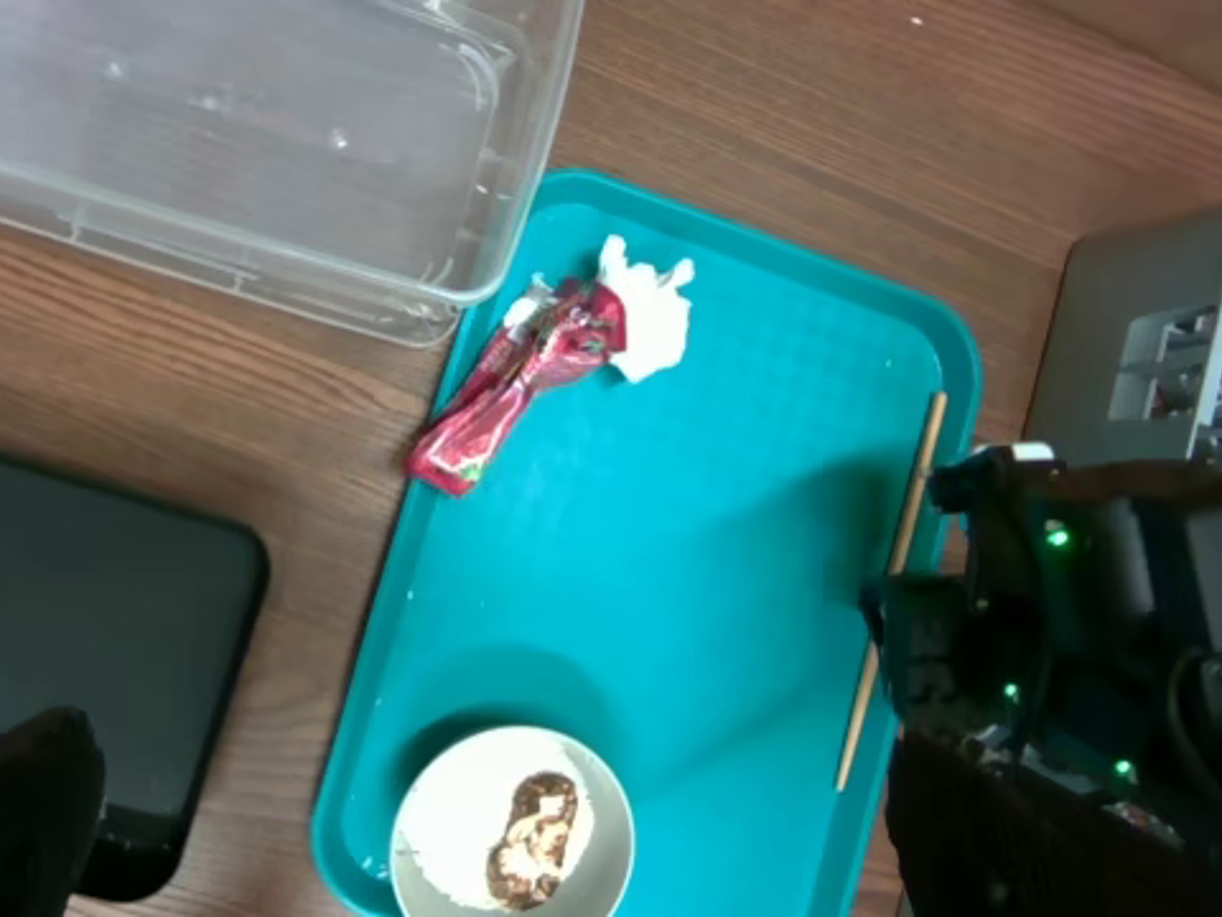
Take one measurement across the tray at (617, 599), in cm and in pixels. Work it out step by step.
Actual size ≈ 28.2 cm
Edges: (400, 520), (864, 649)
Apparent size = √((864 - 400)² + (649 - 520)²) = 482 px
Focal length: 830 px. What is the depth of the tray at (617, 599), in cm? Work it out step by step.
Depth = focal length × actual size / apparent size = 830 × 28.2 / 482 = 48.6 cm
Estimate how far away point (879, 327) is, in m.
0.493
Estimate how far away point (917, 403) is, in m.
0.496
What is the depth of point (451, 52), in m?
0.460
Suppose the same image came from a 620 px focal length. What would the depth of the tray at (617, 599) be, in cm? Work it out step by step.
Depth = focal length × actual size / apparent size = 620 × 28.2 / 482 = 36.3 cm
